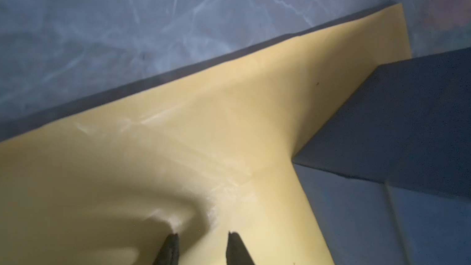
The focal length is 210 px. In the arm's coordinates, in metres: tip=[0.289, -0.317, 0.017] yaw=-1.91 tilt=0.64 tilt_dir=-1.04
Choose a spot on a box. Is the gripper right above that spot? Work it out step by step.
Box: at (433, 148)
Spot straight below the gripper: (196, 238)
Error right in the picture ≈ 0.087 m
Error up in the picture ≈ 0.042 m
Picture right, in the arm's axes = (cos(yaw), sin(yaw)) = (cos(-1.91), sin(-1.91)) = (-0.333, -0.943)
Picture up, in the arm's axes = (-sin(yaw), cos(yaw)) = (0.943, -0.333)
Move = error right × picture right + error up × picture up = 0.087 × (-0.333, -0.943) + 0.042 × (0.943, -0.333) = (0.011, -0.096) m
Goal = tip + move = (0.289, -0.317) + (0.011, -0.096) = (0.300, -0.413) m
Length of the move = √(0.011² + (-0.096)²) = 0.097 m
Lined up (within 0.02 m)? 0.097 ≥ 0.02, so no
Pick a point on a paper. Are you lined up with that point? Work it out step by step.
Paper: at (80, 212)
Spot straight below the gripper: (196, 238)
Error right in the picture ≈ -0.049 m
Error up in the picture ≈ 0.020 m
Picture right, in the arm's axes = (cos(yaw), sin(yaw)) = (cos(-1.91), sin(-1.91)) = (-0.333, -0.943)
Picture up, in the arm's axes = (-sin(yaw), cos(yaw)) = (0.943, -0.333)
Move = error right × picture right + error up × picture up = -0.049 × (-0.333, -0.943) + 0.020 × (0.943, -0.333) = (0.035, 0.040) m
Goal = tip + move = (0.289, -0.317) + (0.035, 0.040) = (0.324, -0.277) m
Length of the move = √(0.035² + 0.040²) = 0.053 m
Lined up (within 0.02 m)? 0.053 ≥ 0.02, so no
